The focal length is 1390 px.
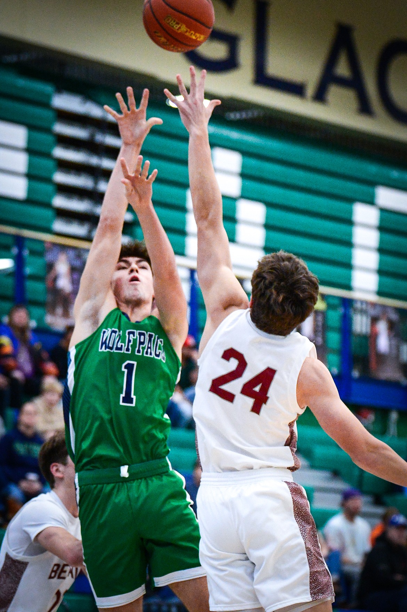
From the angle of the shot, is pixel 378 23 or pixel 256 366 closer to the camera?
pixel 256 366

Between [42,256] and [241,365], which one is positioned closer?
[241,365]

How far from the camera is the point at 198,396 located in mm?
6186

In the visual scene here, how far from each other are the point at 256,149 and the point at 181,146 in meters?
1.79

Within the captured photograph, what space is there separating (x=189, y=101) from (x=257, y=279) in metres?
1.79

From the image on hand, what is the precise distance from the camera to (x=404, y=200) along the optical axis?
2626 centimetres

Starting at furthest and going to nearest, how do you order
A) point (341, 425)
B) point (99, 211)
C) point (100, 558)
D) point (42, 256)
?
point (99, 211)
point (42, 256)
point (100, 558)
point (341, 425)

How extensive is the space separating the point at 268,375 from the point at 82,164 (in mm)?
15356

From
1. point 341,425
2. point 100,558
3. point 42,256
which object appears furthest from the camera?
point 42,256

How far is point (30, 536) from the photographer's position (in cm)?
789

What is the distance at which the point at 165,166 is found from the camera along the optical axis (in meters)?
22.4

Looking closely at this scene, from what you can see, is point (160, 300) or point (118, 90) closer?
point (160, 300)

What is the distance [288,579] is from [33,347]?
10790 mm

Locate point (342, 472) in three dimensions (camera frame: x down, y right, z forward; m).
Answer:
(2.55, 2.13, 21.24)

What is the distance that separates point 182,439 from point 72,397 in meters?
10.1

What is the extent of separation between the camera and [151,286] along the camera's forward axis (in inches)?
312

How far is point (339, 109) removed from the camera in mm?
24091

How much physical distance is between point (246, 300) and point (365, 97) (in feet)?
60.8

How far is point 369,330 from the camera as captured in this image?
22.4 m

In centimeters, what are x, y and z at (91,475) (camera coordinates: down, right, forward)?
(86, -57, 705)

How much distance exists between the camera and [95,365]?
24.0 ft

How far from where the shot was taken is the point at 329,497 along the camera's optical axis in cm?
1989

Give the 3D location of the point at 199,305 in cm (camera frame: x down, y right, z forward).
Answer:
(0, -6, 1976)
